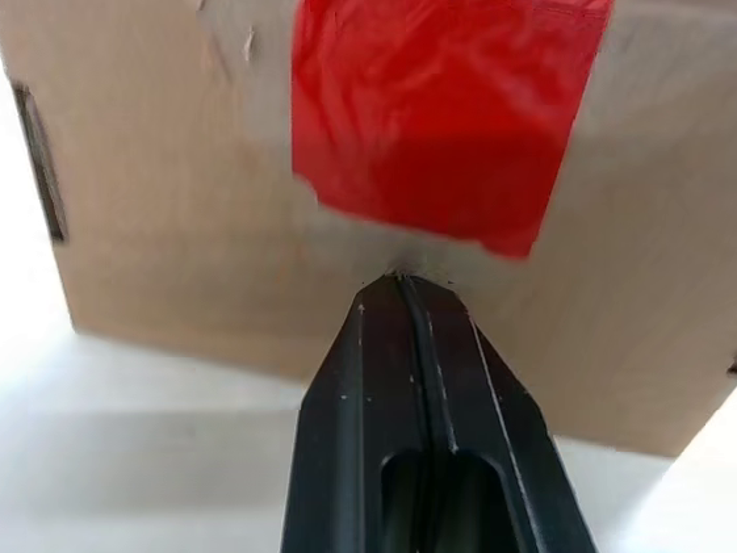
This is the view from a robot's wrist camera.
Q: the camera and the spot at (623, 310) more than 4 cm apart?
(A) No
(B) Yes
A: B
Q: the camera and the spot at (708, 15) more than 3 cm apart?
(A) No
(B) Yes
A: B
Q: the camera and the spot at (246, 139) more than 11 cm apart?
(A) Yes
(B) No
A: B
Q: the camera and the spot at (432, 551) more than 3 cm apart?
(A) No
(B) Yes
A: B
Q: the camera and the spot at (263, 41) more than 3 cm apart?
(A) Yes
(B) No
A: A
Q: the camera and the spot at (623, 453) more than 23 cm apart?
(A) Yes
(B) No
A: B
